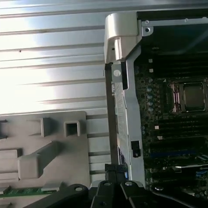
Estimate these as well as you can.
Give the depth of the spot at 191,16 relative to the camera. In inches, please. Maybe 8.5in.
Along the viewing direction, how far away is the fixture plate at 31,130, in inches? The depth is 14.2in.
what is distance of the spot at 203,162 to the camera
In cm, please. Around 28.7cm.
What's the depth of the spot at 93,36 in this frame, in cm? It's 38.1cm away.
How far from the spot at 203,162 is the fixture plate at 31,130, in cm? Around 33.2cm, point to point.
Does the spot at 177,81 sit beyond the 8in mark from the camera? yes
